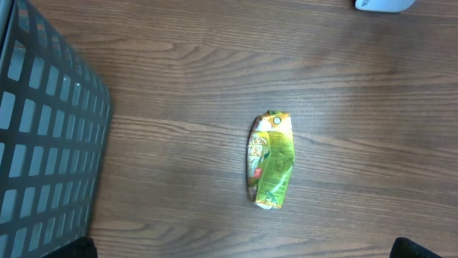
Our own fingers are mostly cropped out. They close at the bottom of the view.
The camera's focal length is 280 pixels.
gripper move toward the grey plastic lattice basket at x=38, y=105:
Left 17 centimeters, then up 1 centimeter, then forward 15 centimeters
